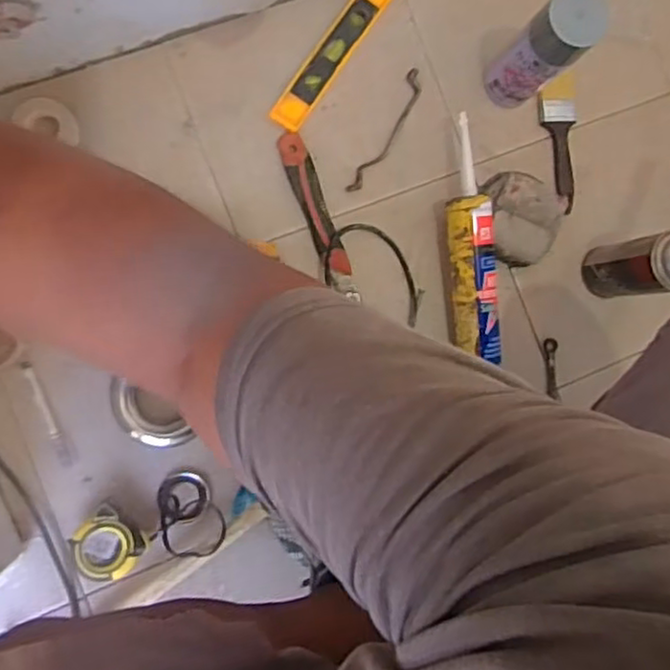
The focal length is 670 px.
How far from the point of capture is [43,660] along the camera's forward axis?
1.495 feet

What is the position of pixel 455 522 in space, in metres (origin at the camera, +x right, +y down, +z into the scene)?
(0.037, 0.056, 0.206)

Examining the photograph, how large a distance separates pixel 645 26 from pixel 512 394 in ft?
2.545

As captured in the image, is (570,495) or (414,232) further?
(414,232)

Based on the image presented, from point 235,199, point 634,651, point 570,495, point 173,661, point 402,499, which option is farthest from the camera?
point 235,199

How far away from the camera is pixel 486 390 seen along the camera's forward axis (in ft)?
0.794

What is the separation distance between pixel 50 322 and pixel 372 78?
0.597 metres

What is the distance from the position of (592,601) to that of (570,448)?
0.051 m

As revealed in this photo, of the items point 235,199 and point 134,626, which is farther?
point 235,199

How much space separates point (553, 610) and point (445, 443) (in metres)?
0.063

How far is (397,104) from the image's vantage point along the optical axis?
0.790 m

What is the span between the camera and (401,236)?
2.636 ft

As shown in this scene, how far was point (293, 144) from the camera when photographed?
30.13 inches

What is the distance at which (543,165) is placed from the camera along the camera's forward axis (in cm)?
81.1

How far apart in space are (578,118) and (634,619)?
767 millimetres

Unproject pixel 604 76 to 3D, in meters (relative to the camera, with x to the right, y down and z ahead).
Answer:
(0.341, -0.328, 0.798)

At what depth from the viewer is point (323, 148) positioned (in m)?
0.786

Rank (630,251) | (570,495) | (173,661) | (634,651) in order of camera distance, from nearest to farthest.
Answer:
(634,651), (570,495), (173,661), (630,251)

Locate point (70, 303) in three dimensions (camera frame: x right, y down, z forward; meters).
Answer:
(-0.113, -0.015, 0.297)

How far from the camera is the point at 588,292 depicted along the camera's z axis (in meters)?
0.822

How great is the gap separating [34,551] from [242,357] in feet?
2.121

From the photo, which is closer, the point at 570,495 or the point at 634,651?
the point at 634,651

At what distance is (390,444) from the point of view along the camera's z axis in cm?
22.6
